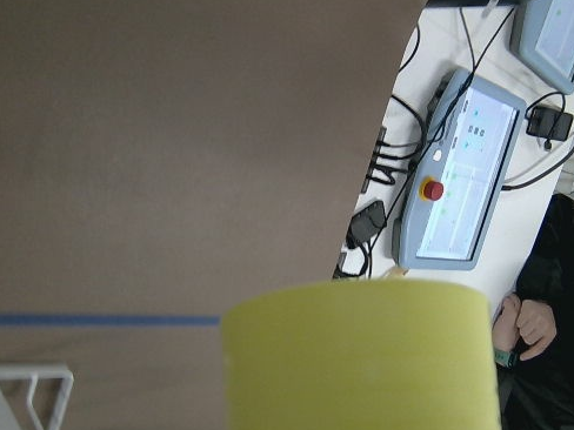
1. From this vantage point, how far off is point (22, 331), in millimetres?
approximately 398 millimetres
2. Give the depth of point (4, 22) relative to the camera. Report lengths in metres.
approximately 0.338 metres
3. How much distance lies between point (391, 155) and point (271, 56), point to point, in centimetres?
approximately 31.2 centimetres
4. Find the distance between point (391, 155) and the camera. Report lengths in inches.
approximately 28.6 inches
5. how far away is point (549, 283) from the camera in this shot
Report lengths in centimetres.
approximately 110.6 centimetres
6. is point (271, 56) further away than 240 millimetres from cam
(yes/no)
yes
